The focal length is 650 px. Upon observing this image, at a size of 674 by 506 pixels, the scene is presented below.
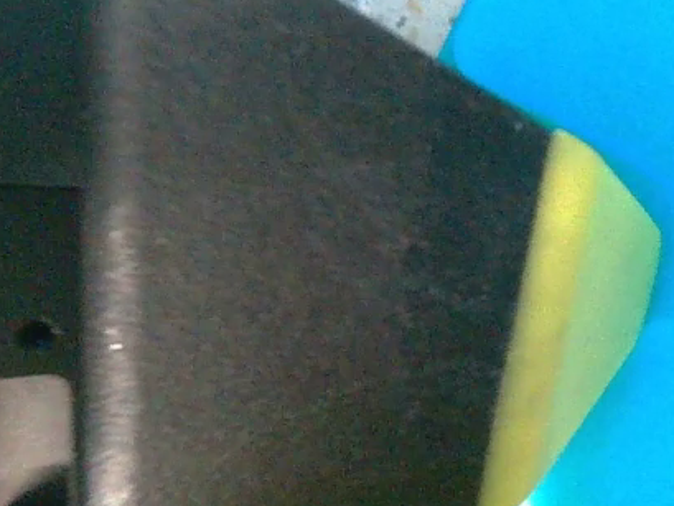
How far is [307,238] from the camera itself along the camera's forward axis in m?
0.05

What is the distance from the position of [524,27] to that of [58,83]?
66mm

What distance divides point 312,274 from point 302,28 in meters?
0.02

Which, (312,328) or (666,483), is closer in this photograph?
(312,328)

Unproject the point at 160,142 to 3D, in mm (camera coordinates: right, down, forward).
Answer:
(-11, -7, 44)

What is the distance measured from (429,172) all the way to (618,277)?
28 millimetres

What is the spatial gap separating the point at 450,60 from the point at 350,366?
6.4 cm

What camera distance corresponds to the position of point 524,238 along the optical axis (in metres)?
0.05

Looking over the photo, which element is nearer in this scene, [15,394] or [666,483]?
[15,394]

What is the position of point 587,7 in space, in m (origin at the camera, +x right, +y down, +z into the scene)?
(0.033, -0.032, 0.085)

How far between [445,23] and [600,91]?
2.6cm

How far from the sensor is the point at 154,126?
43mm

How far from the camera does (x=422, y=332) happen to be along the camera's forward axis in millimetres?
50

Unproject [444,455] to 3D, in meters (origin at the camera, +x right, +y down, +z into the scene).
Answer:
(0.009, 0.017, 0.053)

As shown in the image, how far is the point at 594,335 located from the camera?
6.1 centimetres

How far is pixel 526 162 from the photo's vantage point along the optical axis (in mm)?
48

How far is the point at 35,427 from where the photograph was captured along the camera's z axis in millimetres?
55

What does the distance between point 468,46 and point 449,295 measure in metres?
0.06

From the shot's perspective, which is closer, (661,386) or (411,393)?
(411,393)

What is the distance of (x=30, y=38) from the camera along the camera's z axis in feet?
0.15

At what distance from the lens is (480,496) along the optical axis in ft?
0.18
